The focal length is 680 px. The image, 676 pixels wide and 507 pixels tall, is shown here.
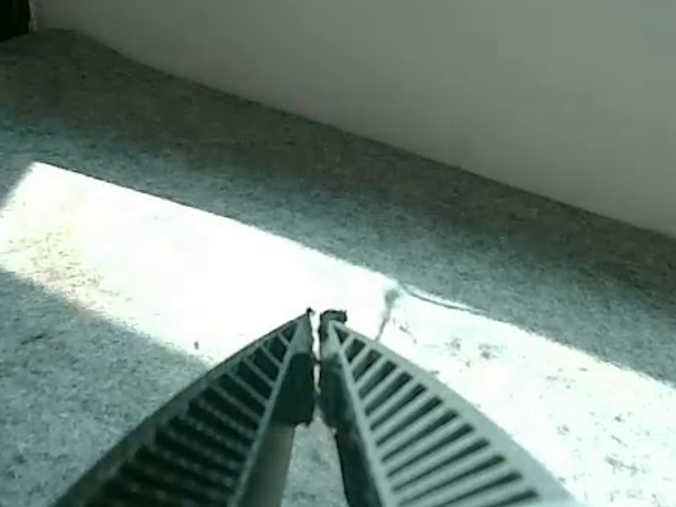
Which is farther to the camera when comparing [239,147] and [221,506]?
[239,147]

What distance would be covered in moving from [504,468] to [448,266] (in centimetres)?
29.7

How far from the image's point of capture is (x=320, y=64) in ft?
1.595

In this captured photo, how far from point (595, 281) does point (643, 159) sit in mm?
99

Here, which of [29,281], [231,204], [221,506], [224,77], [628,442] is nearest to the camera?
[221,506]

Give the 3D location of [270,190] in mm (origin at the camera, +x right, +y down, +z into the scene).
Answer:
(-41, -39, 419)

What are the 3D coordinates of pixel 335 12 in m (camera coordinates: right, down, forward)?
(-0.002, -0.166, 0.463)

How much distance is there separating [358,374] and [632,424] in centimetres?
23.4

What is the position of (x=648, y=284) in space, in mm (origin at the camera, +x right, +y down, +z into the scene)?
(181, 18, 396)

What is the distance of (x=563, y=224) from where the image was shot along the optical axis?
438 mm

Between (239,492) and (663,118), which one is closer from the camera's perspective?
(239,492)

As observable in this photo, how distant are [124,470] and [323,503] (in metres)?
0.174

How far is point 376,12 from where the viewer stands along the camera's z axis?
0.452m

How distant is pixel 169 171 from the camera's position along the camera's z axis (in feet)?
1.374

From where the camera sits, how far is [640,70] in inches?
15.95

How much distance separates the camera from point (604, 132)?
43.2 centimetres

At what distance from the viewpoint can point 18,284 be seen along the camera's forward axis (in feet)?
1.046

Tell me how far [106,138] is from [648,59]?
33.9 cm

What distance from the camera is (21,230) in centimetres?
35.2

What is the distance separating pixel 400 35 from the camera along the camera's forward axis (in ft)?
1.486

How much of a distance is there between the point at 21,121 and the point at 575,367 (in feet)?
1.199

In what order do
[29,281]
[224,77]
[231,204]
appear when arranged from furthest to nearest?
[224,77] > [231,204] > [29,281]

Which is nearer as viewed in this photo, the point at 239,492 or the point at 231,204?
the point at 239,492
